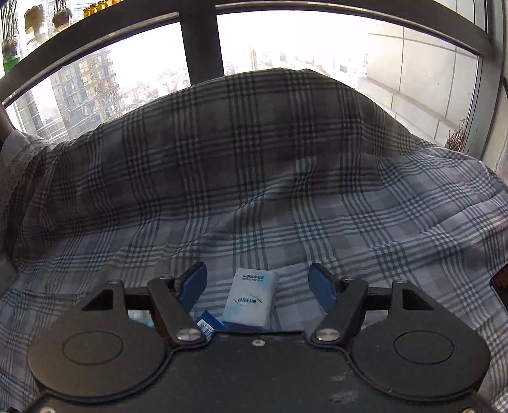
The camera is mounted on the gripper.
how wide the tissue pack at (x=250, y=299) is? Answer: 5 centimeters
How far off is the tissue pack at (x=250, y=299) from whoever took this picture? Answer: 26 centimeters
